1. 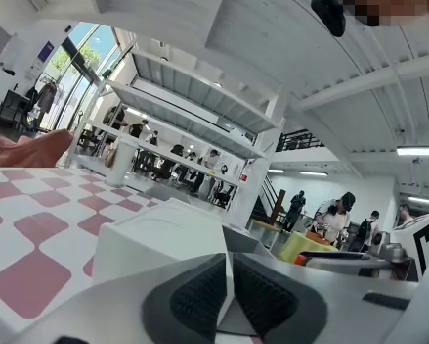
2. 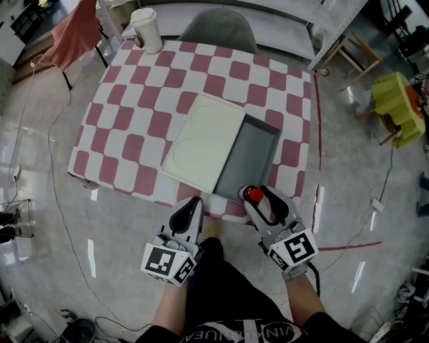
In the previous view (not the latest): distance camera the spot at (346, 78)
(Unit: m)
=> 1.398 m.
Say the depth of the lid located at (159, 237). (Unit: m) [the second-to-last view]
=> 0.148 m.
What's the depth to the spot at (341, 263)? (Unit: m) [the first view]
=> 0.105 m.
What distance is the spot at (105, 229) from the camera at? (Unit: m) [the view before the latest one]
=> 0.113 m.
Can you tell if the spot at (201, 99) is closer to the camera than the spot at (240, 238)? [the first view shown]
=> Nope.
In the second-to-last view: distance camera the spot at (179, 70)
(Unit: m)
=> 1.357 m.
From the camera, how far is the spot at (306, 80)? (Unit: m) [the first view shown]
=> 1.853 m.
